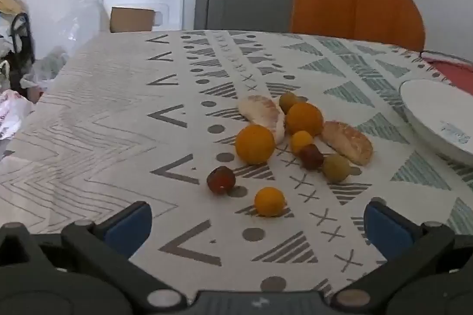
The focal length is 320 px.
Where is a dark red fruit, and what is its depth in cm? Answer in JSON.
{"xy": [221, 179], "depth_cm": 27.1}
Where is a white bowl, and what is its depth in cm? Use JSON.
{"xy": [458, 124], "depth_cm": 43.6}
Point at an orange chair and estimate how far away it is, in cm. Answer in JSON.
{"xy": [356, 5], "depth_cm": 93.9}
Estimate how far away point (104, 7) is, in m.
1.53
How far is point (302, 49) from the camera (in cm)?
59.5
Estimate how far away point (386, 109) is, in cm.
45.1
